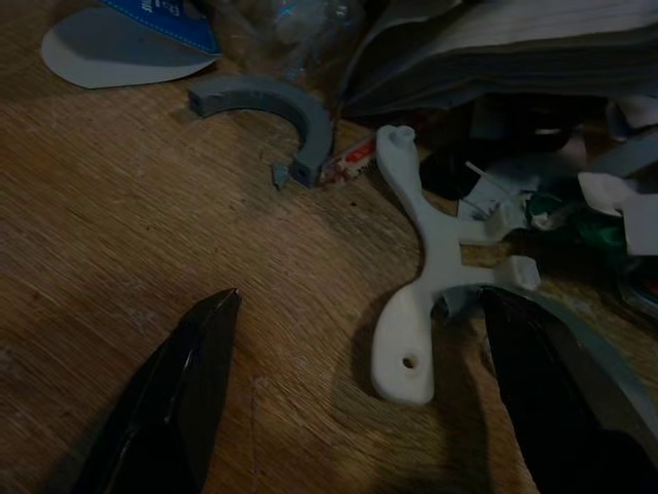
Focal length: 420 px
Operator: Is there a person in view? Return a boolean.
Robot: False
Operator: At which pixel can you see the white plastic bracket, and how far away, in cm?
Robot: 427,303, 11.9 cm
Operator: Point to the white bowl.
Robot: I'd need a view that shows the white bowl, and this one doesn't.
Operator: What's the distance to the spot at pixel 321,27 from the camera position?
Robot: About 18.0 cm
